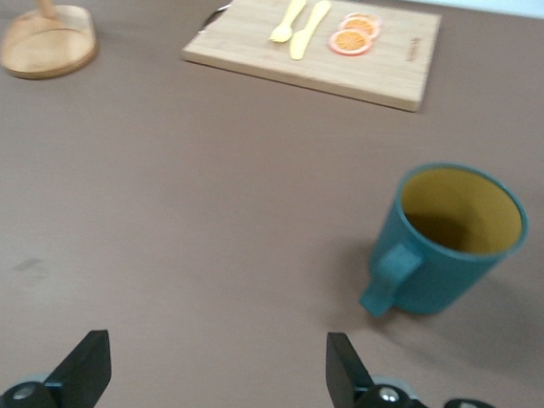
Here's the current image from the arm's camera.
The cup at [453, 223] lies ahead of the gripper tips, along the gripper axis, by 141 millimetres.
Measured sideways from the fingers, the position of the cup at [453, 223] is 184 millimetres to the right.
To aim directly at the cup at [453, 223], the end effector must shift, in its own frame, up.
